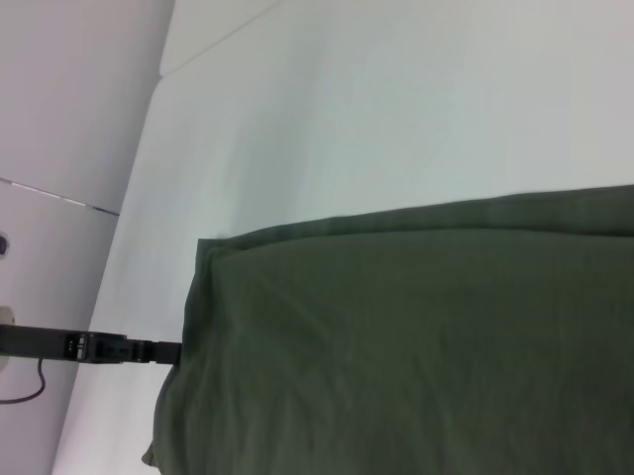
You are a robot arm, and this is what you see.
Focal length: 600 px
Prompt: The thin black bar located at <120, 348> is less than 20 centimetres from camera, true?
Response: no

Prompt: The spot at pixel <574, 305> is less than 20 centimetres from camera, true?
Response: no

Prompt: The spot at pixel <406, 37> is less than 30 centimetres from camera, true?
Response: no

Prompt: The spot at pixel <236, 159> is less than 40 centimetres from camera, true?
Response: no

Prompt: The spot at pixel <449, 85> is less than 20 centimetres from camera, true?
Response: no

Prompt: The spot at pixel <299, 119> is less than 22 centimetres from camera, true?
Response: no

